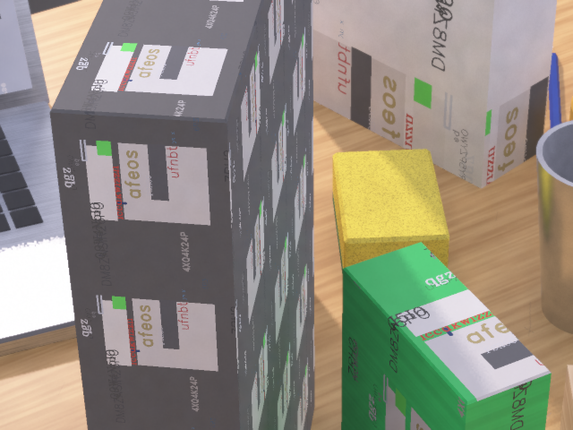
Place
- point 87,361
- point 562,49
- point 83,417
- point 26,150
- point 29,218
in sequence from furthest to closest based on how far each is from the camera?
point 562,49 → point 26,150 → point 29,218 → point 83,417 → point 87,361

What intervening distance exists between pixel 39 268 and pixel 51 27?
0.295m

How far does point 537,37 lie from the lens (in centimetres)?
91.9

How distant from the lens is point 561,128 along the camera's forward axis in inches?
32.19

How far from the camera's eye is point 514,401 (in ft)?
1.840

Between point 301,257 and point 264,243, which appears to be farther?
point 301,257

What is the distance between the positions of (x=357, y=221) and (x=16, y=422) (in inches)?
8.42

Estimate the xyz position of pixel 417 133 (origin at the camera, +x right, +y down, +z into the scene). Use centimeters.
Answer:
(8.0, -5.0, 96.7)

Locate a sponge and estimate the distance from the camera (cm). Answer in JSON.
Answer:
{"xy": [387, 204], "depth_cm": 87.8}

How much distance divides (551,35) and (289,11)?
14.92 inches

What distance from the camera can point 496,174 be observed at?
3.120 feet

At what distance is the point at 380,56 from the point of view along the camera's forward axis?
0.962 meters

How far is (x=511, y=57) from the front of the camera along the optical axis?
909mm

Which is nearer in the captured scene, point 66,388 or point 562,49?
point 66,388

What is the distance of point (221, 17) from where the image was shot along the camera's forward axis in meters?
0.505

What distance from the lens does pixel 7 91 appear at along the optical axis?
1004mm

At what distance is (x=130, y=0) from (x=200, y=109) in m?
0.072

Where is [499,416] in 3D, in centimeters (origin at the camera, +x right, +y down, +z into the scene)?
(7.5, 7.1, 56.1)
